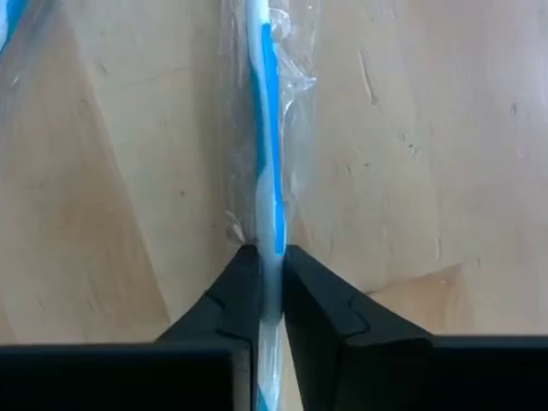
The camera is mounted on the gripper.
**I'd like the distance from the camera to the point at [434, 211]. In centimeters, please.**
9.6 centimeters.

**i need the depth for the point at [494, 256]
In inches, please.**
4.0 inches.

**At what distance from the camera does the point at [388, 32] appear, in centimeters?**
8.8 centimeters.

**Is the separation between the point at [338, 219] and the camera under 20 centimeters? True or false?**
True.

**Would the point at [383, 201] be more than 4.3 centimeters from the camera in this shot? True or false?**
True.

